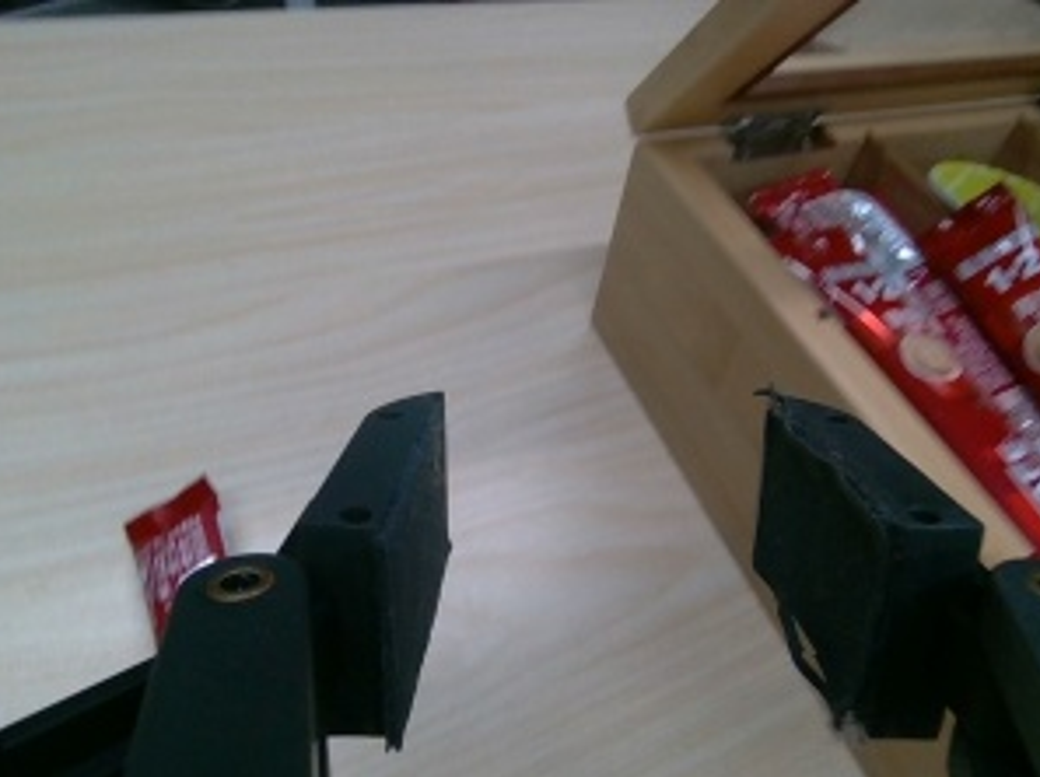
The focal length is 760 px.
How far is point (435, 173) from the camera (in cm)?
32.5
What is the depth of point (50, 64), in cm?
34.2
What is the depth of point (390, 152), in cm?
33.1
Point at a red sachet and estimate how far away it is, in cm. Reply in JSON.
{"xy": [173, 544], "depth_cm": 19.2}
